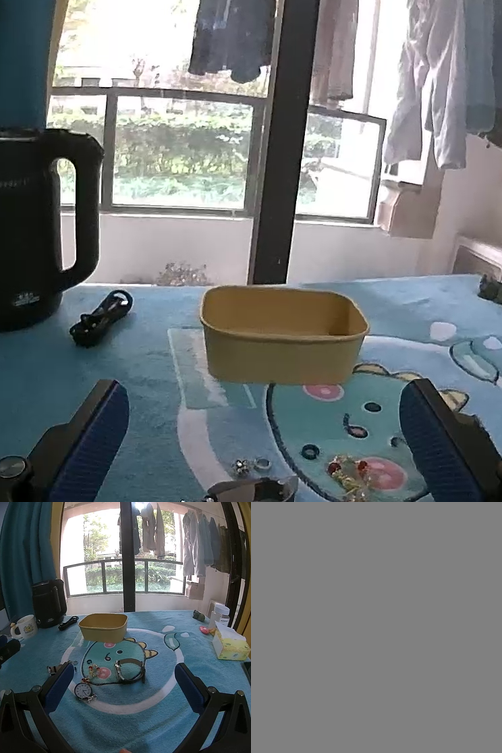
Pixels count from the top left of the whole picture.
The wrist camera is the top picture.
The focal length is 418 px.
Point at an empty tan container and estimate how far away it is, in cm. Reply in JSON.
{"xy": [283, 342], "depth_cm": 36.0}
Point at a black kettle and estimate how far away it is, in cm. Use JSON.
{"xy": [14, 234], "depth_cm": 37.6}
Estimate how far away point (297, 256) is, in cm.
220.6
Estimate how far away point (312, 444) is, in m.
0.30
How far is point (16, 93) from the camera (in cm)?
41.1
